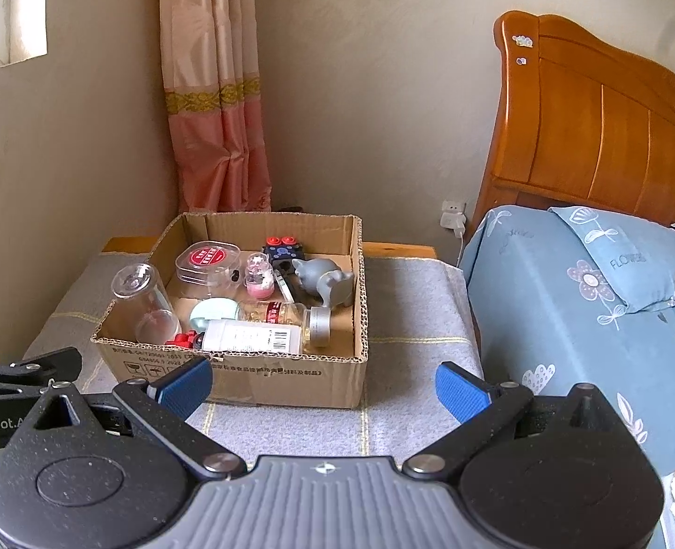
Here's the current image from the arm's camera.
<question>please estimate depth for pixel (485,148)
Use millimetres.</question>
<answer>Estimated at 1038 millimetres.</answer>
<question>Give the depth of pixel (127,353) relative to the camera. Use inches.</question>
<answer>10.3 inches or so.</answer>
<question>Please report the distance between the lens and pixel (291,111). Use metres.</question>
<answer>Maybe 1.005 metres.</answer>
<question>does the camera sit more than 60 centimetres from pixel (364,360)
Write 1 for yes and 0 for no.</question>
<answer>0</answer>
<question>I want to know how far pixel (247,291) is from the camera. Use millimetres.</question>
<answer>Its depth is about 415 millimetres.</answer>
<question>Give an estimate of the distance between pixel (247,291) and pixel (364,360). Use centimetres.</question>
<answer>Estimated: 20.4 centimetres.</answer>
